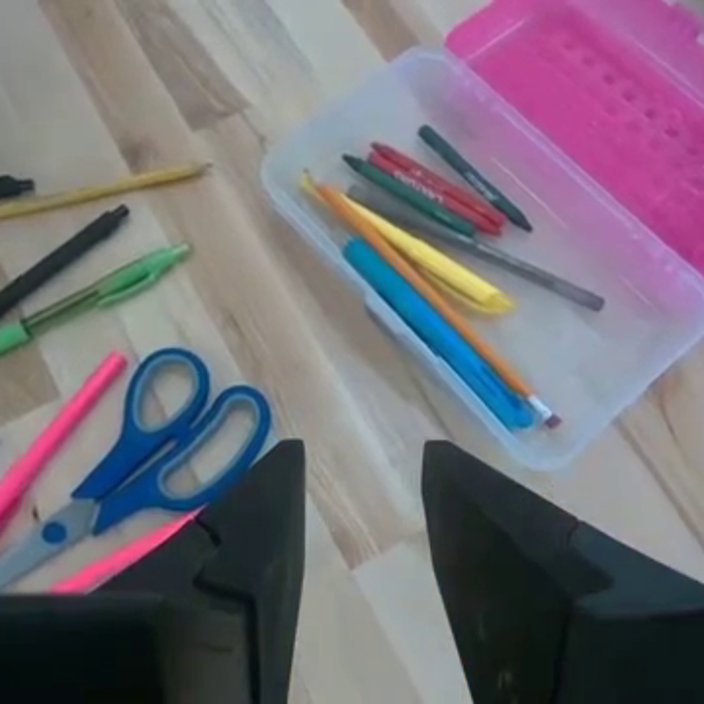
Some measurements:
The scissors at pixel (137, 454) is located 22.3 cm from the end effector's fingertips.
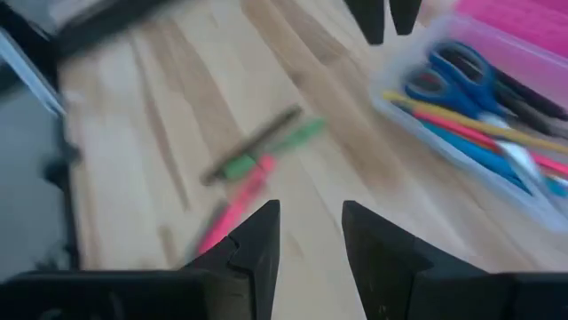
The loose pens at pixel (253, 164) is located 22.5 cm from the end effector's fingertips.
